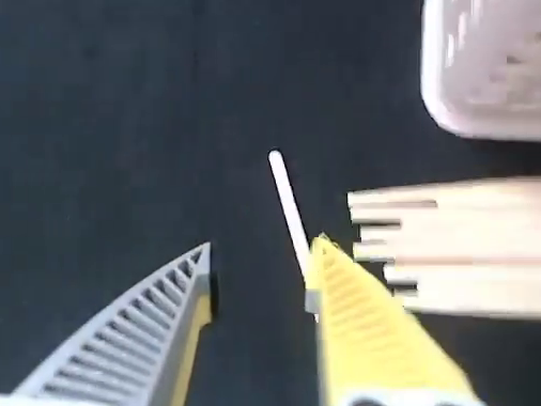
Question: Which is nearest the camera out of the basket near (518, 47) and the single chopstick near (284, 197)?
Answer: The basket.

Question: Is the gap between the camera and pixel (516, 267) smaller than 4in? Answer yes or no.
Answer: No.

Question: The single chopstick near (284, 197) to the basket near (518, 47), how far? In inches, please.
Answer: 4.0in.

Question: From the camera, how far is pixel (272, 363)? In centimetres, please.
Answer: 19.9cm.

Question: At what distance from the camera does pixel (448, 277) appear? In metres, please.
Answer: 0.199m.

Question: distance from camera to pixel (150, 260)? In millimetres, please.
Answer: 207mm.

